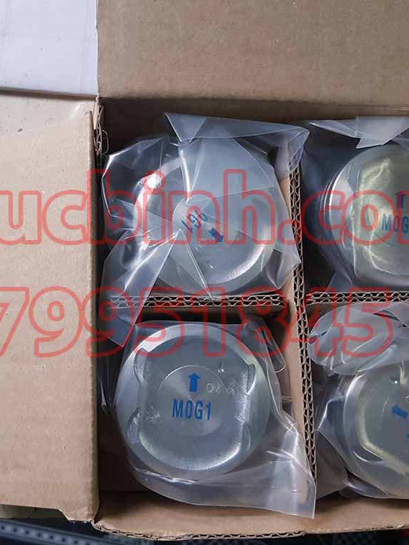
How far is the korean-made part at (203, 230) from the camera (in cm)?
31.5
